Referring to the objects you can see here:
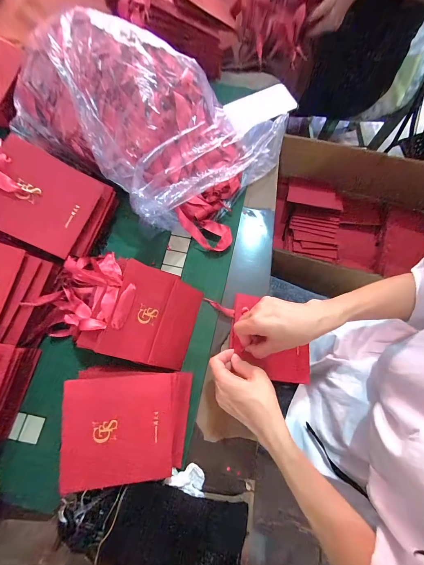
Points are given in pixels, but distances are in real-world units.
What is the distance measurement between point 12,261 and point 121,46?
363 millimetres

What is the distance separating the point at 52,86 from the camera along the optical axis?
454 mm

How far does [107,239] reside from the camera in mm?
480

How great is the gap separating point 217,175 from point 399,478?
0.51 m

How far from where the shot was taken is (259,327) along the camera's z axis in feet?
1.04

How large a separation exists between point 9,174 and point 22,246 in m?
0.10

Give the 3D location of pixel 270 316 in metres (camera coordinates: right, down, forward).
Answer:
(0.080, 0.049, 0.314)

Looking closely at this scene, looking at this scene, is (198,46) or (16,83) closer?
(16,83)

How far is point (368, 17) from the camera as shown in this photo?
62.2 cm

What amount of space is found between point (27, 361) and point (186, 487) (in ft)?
1.04

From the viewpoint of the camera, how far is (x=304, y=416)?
0.43 metres

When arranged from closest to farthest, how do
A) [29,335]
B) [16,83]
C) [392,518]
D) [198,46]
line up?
[392,518]
[29,335]
[16,83]
[198,46]

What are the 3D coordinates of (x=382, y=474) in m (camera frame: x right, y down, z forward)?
(0.231, 0.261, 0.286)

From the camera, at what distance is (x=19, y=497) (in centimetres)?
33.9

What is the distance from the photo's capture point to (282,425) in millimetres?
272

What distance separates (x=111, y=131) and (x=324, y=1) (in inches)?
21.03

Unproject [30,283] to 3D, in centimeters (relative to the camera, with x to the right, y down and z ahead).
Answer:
(-27.7, 0.8, 39.5)

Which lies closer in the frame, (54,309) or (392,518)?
(392,518)

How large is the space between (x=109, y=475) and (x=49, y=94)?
23.59 inches

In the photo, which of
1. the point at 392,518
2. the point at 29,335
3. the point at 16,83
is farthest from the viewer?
the point at 16,83

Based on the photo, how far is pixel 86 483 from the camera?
0.29 meters

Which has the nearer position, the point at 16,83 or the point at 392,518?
the point at 392,518

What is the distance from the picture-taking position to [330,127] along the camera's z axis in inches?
40.66
